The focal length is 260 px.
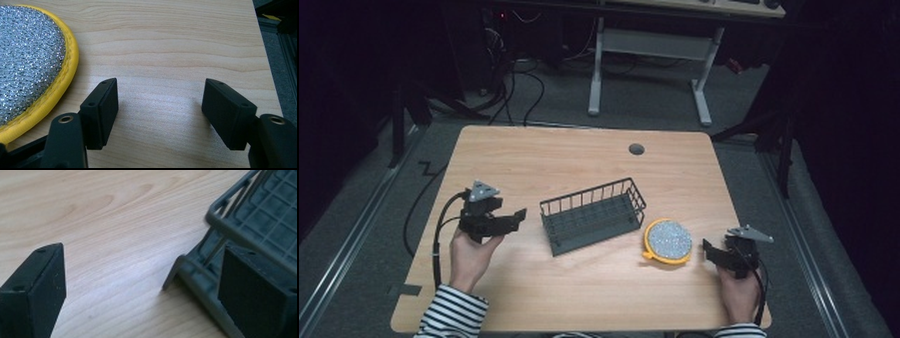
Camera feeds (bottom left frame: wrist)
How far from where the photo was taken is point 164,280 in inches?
9.32

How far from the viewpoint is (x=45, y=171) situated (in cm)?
27.5

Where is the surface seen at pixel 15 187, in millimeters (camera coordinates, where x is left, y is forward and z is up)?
(139, 256, 69)

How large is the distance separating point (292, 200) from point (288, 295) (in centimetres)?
29.0

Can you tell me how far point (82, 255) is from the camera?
232 millimetres

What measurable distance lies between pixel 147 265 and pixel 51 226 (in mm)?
99

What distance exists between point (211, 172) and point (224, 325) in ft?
0.644

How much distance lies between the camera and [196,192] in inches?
12.05

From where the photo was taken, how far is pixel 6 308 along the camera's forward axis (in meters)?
0.062

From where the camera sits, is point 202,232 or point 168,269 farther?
point 202,232

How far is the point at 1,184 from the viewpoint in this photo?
0.255 metres

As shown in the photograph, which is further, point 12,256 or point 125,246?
point 125,246

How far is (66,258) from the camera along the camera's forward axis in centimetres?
22.7

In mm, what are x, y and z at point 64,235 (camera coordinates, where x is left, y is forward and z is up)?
(79, 238, 17)

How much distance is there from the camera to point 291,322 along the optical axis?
7.1cm

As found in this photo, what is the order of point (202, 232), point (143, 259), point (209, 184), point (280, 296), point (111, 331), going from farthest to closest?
point (209, 184), point (202, 232), point (143, 259), point (111, 331), point (280, 296)

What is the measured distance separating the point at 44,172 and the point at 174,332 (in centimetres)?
21.2

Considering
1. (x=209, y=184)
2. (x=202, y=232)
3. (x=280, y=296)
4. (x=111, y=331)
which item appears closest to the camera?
(x=280, y=296)

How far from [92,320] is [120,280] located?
0.138ft

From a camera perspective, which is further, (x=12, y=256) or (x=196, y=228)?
(x=196, y=228)

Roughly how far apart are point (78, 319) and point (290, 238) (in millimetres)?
228

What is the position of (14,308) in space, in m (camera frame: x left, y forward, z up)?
(0.034, 0.062, -0.014)

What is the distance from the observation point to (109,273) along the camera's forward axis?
229 millimetres
